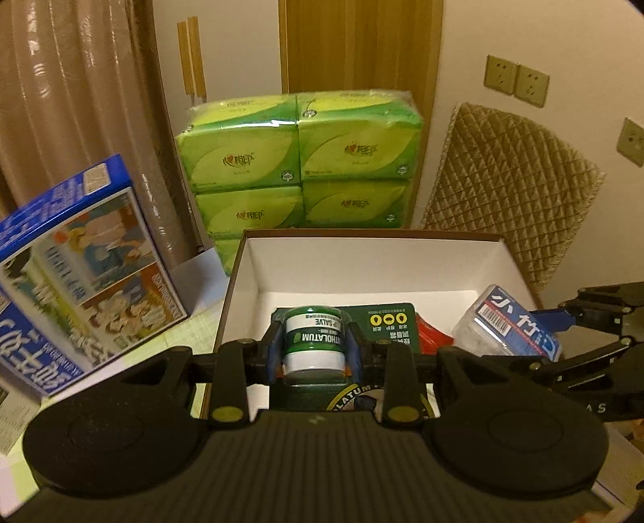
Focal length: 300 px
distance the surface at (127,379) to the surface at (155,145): 49.6 inches.
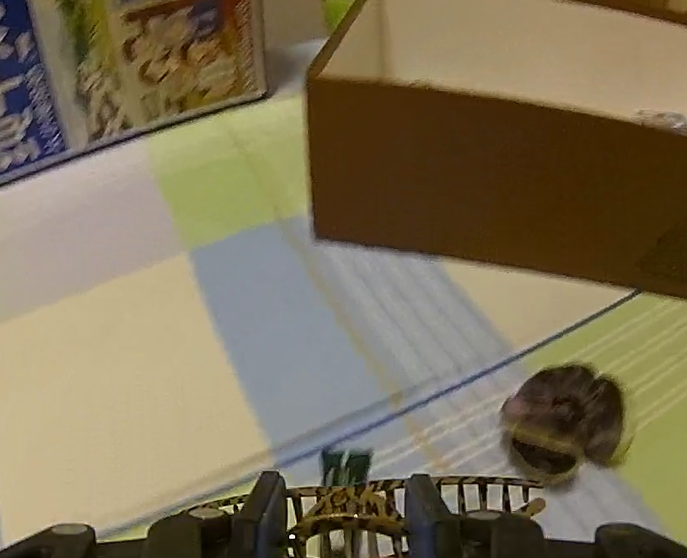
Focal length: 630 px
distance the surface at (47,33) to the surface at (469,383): 16.0 inches.
